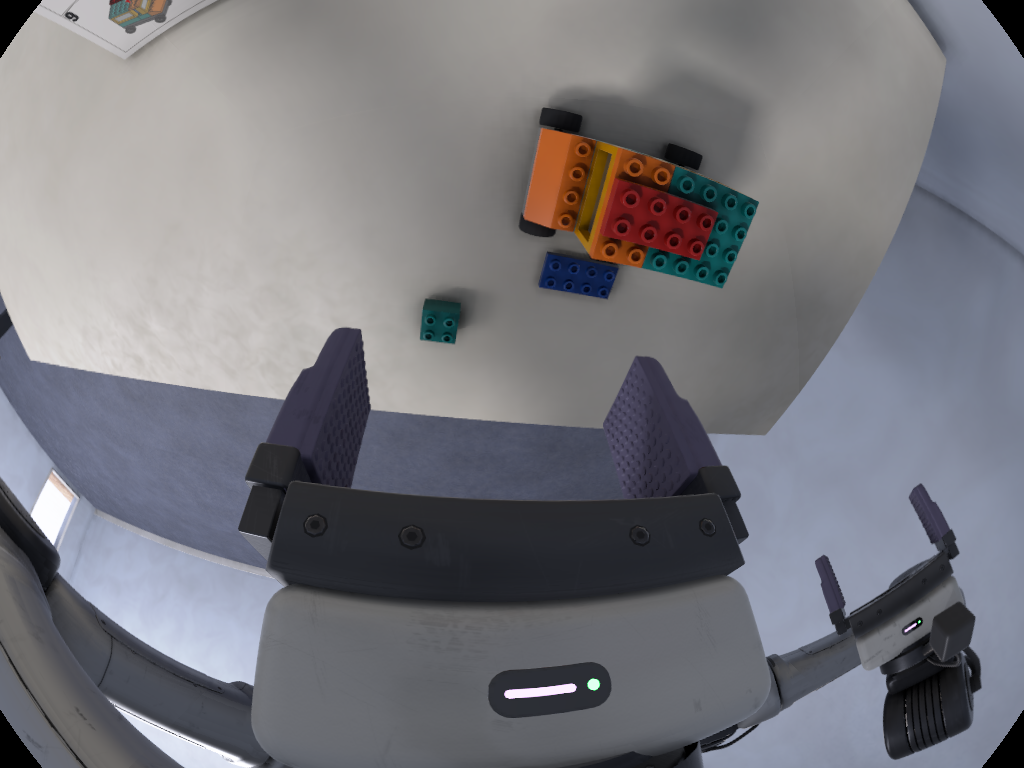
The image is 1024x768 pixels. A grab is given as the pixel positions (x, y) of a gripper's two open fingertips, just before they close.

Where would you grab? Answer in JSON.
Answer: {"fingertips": [[624, 270], [664, 142]]}

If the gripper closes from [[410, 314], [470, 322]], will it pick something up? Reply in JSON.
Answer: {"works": true}

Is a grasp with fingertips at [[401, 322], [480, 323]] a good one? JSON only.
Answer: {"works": true}

